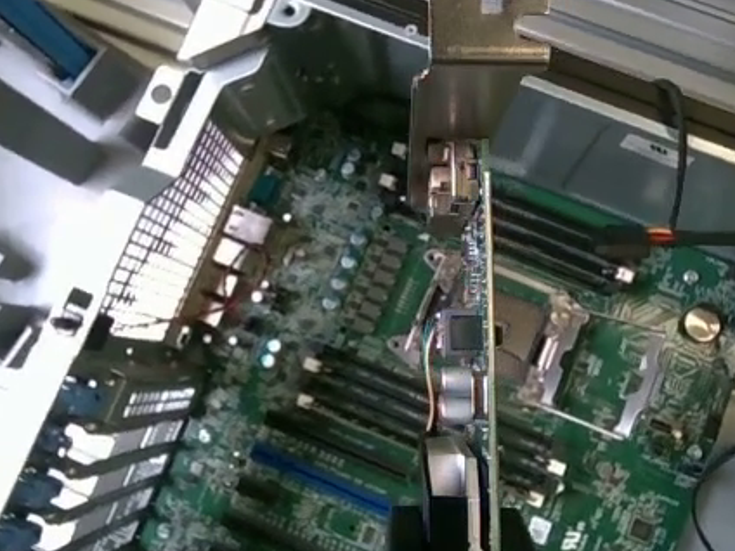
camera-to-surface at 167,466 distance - 0.405 m.
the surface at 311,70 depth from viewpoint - 0.341 m.
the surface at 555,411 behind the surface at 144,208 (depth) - 0.093 m.
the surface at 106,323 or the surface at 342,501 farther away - The surface at 342,501.
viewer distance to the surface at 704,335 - 0.380 m.
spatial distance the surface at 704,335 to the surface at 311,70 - 0.263 m.
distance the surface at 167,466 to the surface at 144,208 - 0.194 m.
